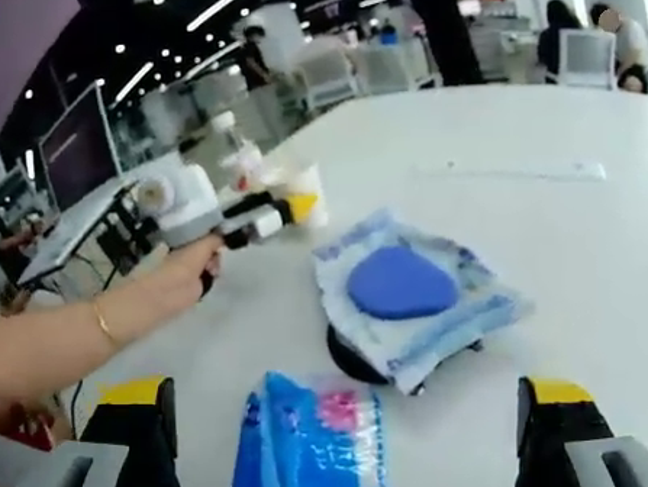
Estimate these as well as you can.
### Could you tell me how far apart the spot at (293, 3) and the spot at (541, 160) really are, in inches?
214.8 inches

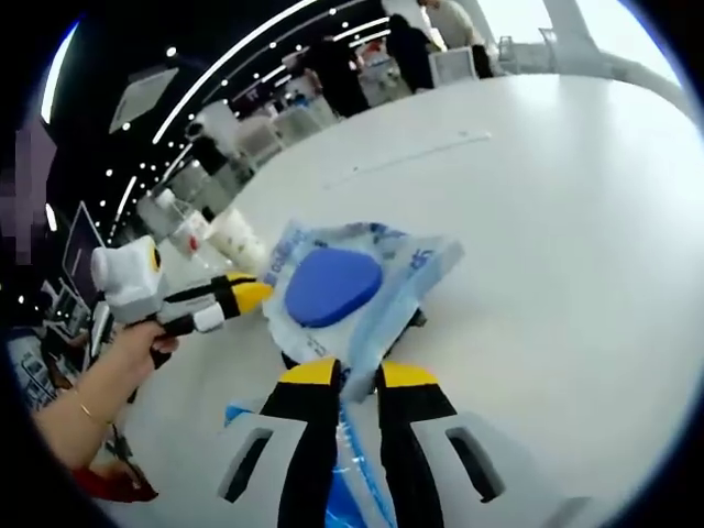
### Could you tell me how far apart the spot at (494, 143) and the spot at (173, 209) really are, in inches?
19.5 inches

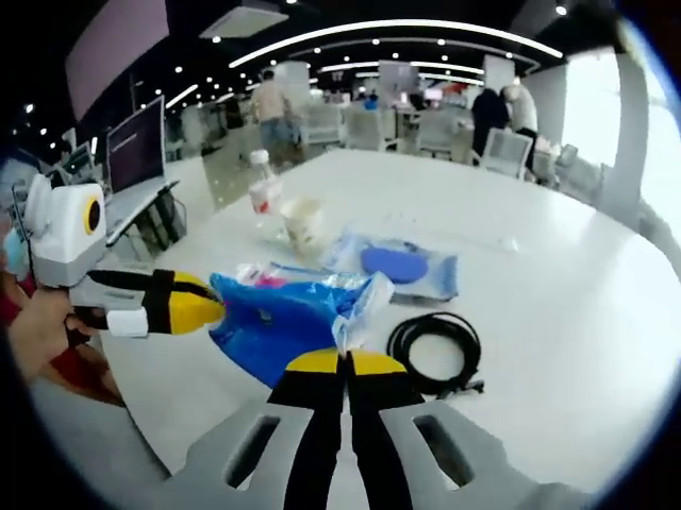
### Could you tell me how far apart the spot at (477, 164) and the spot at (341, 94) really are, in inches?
84.3 inches

